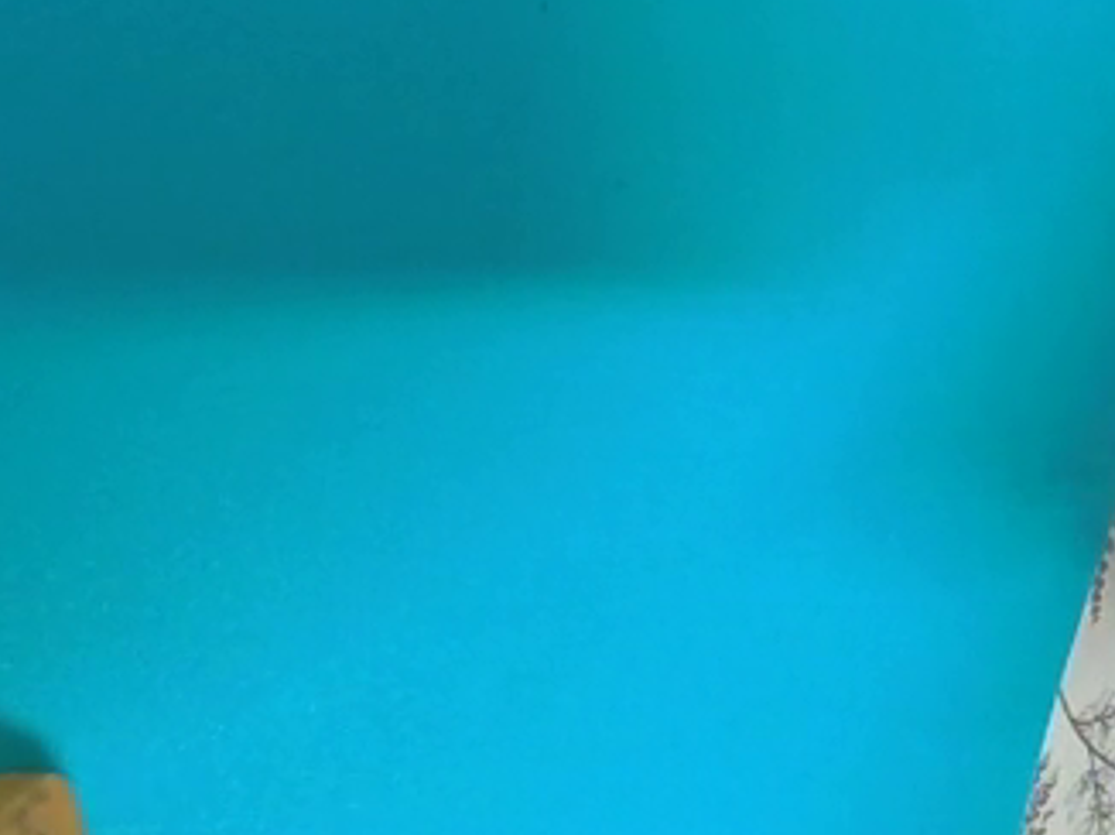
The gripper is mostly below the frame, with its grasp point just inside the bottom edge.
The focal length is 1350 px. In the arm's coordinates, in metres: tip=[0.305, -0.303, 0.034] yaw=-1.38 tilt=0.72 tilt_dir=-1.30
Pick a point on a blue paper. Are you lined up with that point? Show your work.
Blue paper: at (350, 165)
Spot straight below the gripper: (402, 669)
Error right in the image ≈ -0.002 m
Error up in the image ≈ 0.043 m
Image right, in the arm's axes = (cos(yaw), sin(yaw)) = (cos(-1.38), sin(-1.38)) = (0.190, -0.982)
Image up, in the arm's axes = (-sin(yaw), cos(yaw)) = (0.982, 0.190)
Move = error right × image right + error up × image up = -0.002 × (0.190, -0.982) + 0.043 × (0.982, 0.190) = (0.042, 0.010) m
Target = tip + move = (0.305, -0.303) + (0.042, 0.010) = (0.347, -0.293) m
Length of the move = √(0.042² + 0.010²) = 0.043 m
Lined up (within 0.02 m)? 0.043 ≥ 0.02, so no
